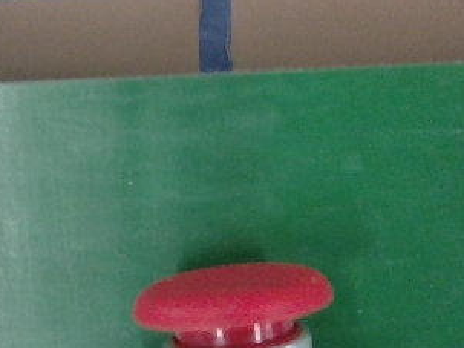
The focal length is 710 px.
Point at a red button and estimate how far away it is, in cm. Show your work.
Position in the image: (233, 302)
Edges: (135, 314), (332, 300)
Apparent span = √((332 - 135)² + (314 - 300)²) = 197 px
Actual span ≈ 4.1 cm
Distance from the camera = focal length · actual span / apparent span = 710 · 4.1 / 197 = 14.8 cm
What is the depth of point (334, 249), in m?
0.159
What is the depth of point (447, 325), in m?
0.160
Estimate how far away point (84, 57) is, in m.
0.222
